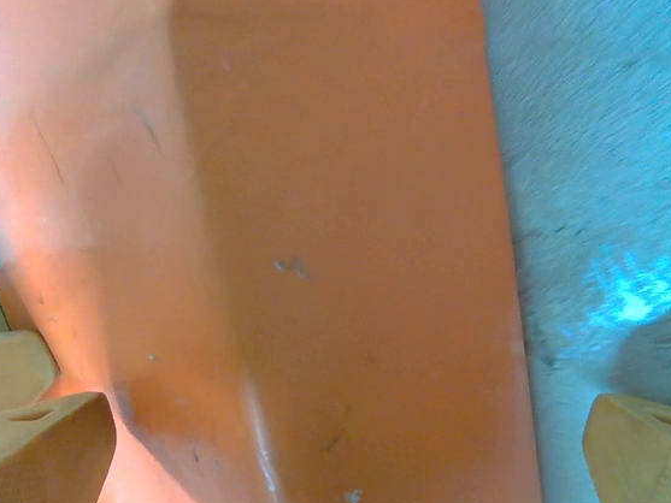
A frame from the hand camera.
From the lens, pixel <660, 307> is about 3.4 in away.
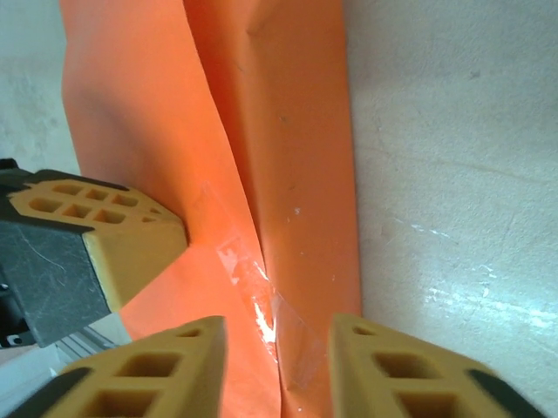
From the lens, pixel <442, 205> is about 5.9 in away.
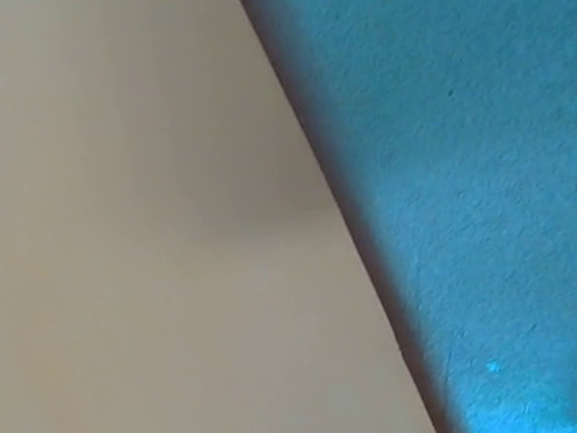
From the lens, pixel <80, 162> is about 6.0 in away.
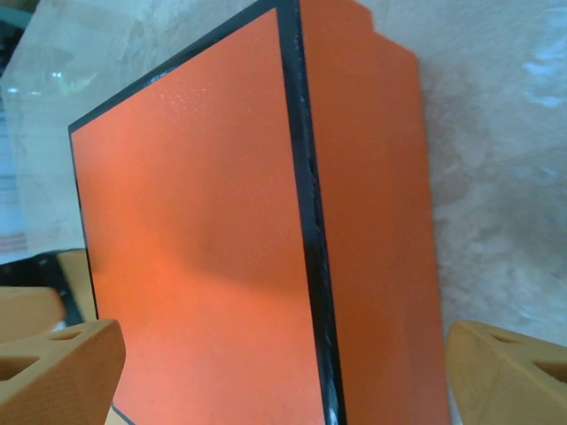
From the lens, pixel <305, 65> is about 2.9 in away.
